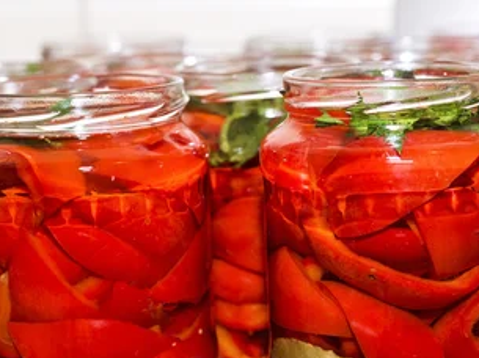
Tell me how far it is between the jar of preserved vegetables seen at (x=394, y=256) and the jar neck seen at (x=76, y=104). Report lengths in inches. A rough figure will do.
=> approx. 5 in
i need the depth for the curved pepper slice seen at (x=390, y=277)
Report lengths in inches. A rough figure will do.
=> approx. 25 in
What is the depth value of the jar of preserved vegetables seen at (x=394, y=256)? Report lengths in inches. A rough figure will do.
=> approx. 25 in
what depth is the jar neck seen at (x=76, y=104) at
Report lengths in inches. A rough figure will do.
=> approx. 26 in
